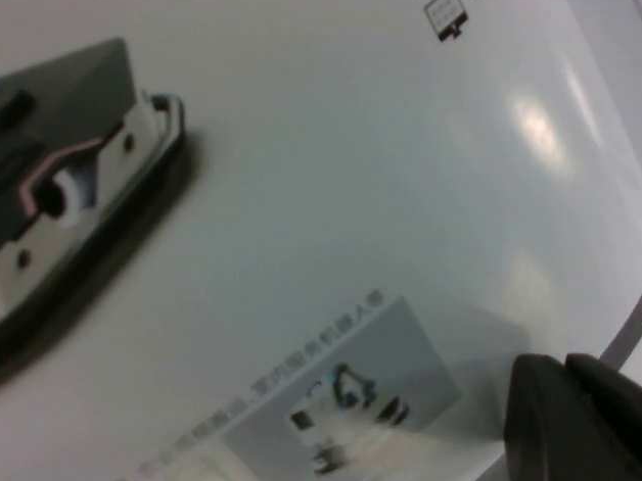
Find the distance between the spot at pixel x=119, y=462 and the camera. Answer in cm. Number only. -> 10.6
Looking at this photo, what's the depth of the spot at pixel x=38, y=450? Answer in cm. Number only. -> 10.1
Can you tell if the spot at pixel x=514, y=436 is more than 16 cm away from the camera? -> No
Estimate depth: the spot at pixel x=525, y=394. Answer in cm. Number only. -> 10.3
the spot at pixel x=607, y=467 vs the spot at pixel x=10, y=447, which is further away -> spot at pixel x=10, y=447
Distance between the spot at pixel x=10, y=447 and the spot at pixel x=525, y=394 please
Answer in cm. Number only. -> 8.4
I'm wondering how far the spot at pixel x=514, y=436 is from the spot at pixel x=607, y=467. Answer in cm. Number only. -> 3.7
